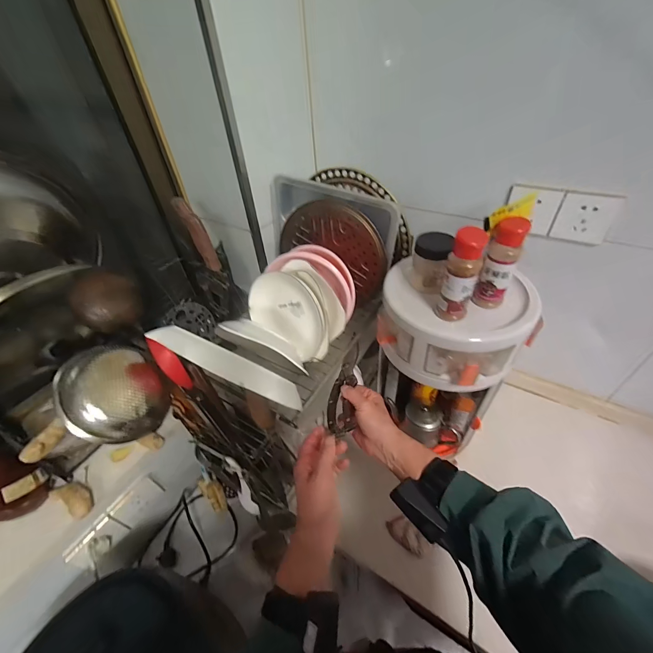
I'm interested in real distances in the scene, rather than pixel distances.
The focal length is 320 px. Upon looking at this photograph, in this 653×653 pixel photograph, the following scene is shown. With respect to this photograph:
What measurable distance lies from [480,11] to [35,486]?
1.042m

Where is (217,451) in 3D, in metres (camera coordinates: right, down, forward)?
(-0.165, 0.189, 0.480)

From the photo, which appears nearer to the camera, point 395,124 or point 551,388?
point 395,124

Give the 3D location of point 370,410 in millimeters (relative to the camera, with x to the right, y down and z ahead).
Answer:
(66, 125, 473)

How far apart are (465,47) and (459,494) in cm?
70.8

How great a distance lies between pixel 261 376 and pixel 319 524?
192 millimetres

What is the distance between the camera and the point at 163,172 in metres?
0.657

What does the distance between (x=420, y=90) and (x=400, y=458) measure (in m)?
0.671

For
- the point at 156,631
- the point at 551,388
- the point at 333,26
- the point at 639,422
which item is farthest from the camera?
the point at 551,388

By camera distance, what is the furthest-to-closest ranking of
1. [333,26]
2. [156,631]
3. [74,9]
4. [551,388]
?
[551,388]
[333,26]
[74,9]
[156,631]

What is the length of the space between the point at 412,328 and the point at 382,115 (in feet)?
1.626

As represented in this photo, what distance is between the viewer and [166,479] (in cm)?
69.5

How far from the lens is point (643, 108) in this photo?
0.578m

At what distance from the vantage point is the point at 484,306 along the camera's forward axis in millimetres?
502

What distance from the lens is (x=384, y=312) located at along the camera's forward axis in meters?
0.526

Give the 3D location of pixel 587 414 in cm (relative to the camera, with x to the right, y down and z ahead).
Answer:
(60.3, 20.3, 73.3)

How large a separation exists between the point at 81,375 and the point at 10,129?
1743mm

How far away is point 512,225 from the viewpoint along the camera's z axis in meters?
0.413

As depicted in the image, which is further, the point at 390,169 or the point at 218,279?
the point at 390,169

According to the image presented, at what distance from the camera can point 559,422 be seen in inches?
30.38

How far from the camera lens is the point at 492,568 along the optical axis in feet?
1.063

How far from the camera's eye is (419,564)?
0.568 metres

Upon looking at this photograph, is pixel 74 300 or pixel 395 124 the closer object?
pixel 74 300
